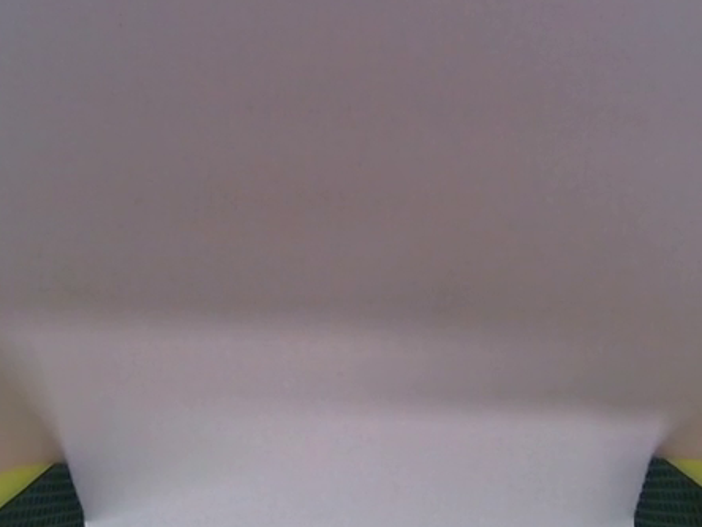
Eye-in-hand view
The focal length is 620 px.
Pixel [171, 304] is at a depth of 8 centimeters.
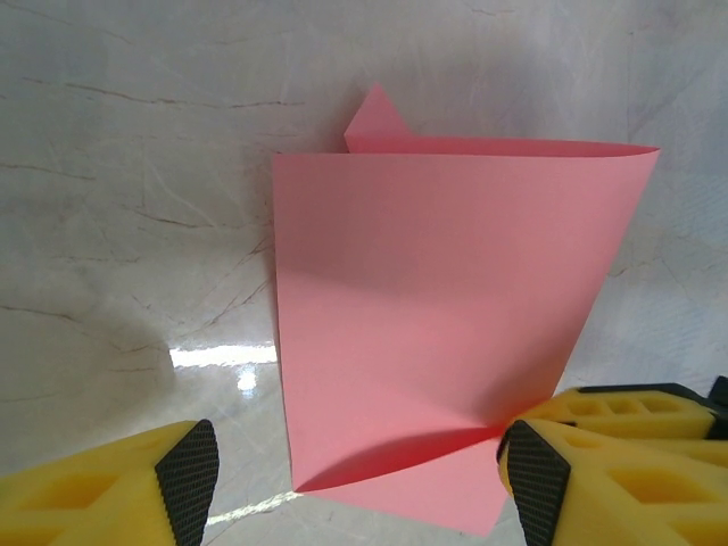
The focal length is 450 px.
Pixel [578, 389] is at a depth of 16 centimeters.
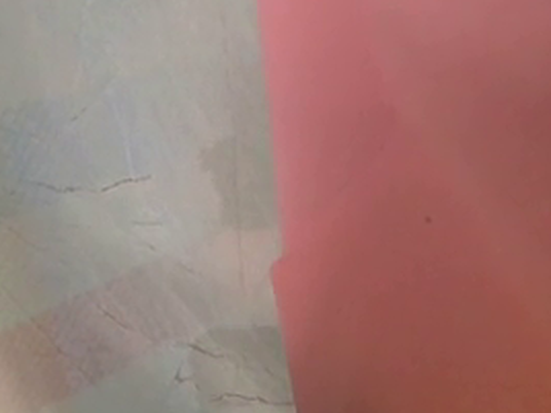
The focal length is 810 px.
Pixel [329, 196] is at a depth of 8 centimeters.
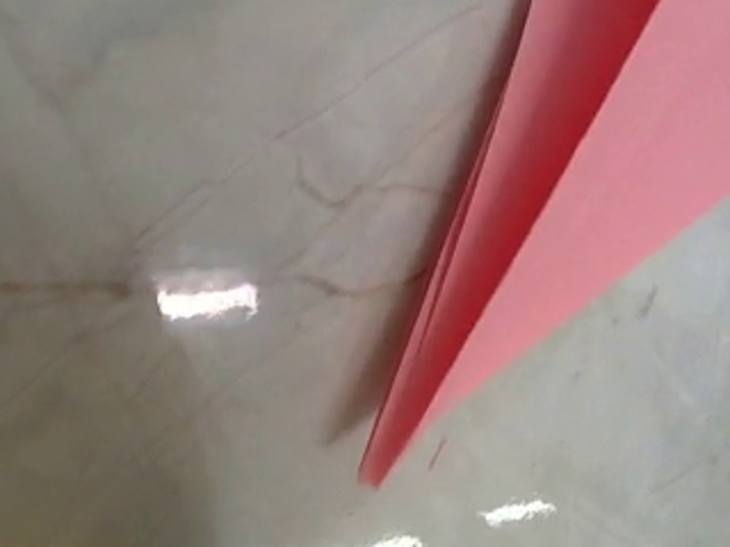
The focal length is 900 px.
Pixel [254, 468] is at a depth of 9 centimeters.
